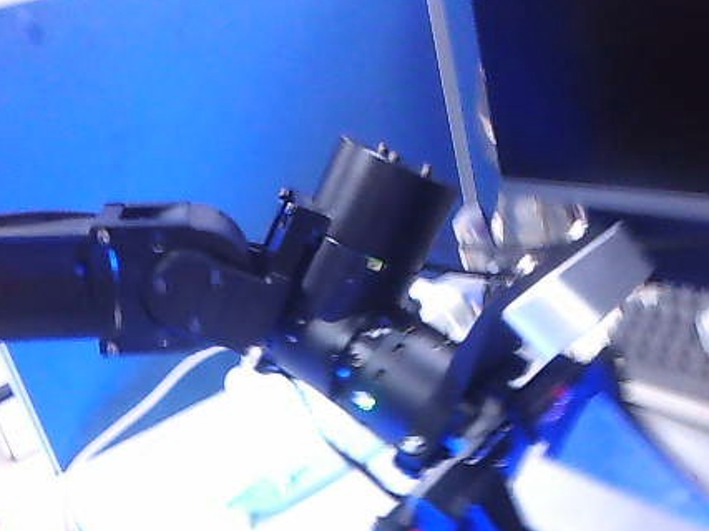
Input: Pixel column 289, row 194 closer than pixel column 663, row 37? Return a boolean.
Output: true
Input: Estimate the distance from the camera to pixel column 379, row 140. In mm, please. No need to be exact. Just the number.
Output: 944
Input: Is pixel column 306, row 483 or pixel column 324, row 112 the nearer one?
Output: pixel column 306, row 483
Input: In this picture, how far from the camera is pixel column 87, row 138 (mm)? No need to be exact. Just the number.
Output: 732
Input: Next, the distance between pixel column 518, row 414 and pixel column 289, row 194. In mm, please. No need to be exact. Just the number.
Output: 145
